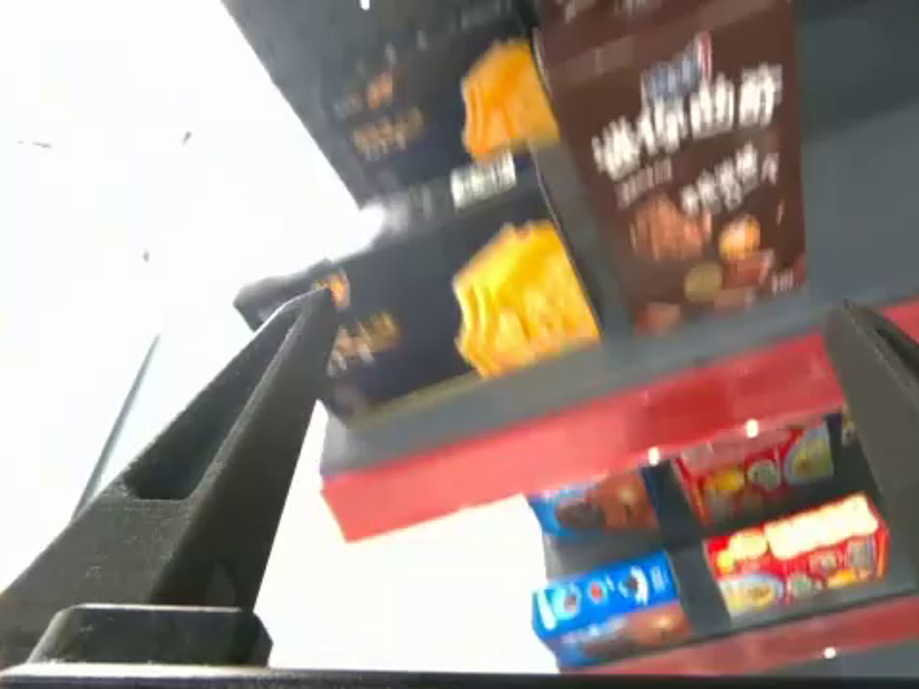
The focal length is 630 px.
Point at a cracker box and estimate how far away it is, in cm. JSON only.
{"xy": [609, 611], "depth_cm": 57.5}
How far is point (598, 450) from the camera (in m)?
0.341
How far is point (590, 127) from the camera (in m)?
0.258
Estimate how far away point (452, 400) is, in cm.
35.7
